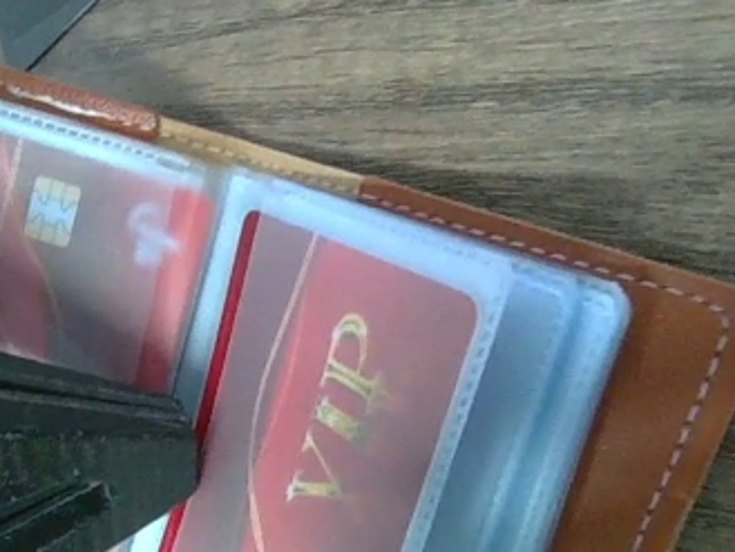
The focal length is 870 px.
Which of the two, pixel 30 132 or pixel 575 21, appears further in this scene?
pixel 30 132

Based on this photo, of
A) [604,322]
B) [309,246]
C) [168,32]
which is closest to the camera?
[604,322]

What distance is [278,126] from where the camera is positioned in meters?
0.150

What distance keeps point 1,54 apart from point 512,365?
0.142m

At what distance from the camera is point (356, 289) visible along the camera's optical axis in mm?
123

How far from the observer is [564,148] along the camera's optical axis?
0.124 m

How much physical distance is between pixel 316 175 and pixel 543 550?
66 millimetres

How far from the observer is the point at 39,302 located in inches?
5.87

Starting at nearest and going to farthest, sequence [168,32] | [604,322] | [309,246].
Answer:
[604,322] → [309,246] → [168,32]

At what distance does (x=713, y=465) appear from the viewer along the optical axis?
111 millimetres

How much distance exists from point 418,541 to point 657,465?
0.032 m

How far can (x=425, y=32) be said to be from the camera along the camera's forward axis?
0.449 feet

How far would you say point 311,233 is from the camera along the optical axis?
13.0cm

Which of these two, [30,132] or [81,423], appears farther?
[30,132]

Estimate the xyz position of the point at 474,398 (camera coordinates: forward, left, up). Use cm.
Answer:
(11.2, -1.3, -1.6)

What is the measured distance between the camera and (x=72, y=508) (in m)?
0.133

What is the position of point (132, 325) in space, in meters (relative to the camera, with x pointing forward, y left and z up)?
(0.148, 0.041, -0.008)

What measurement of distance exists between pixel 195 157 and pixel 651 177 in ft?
0.233

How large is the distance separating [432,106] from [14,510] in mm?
92

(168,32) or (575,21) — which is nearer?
(575,21)

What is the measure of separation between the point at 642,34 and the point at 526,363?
46 millimetres

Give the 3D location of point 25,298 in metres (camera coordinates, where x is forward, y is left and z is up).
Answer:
(0.149, 0.060, -0.004)

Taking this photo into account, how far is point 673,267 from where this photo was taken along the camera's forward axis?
0.115 m
